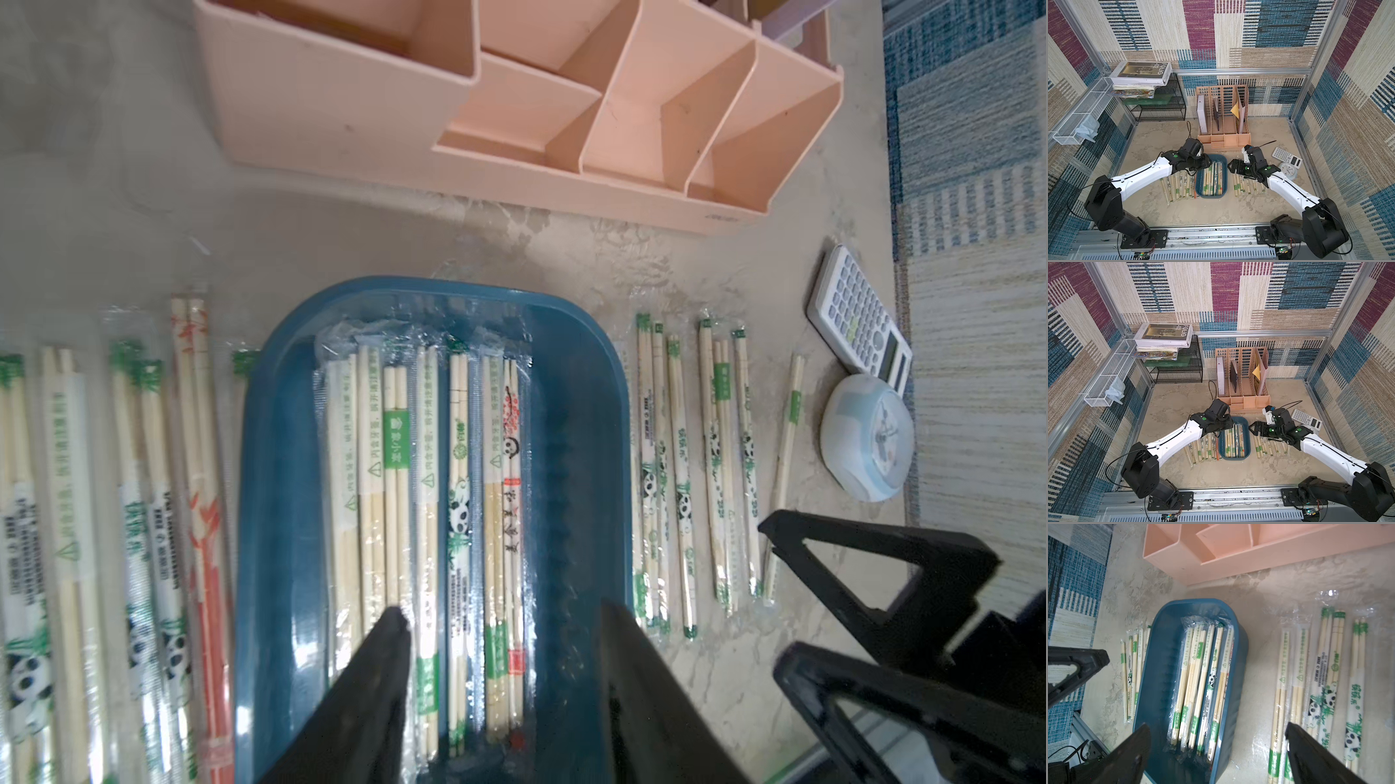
(1) Compare the depth of the spot at pixel <379, 422> and the spot at pixel <675, 583>. Which is farther?
Solution: The spot at pixel <675, 583>
(2) What's the distance to the spot at pixel <858, 619> from the camera position in mm? Don't use digits.
Solution: Two hundred seven millimetres
(3) Find the depth of the spot at pixel <945, 381>. I need it in mm. Don't use digits.
Solution: Five hundred twenty millimetres
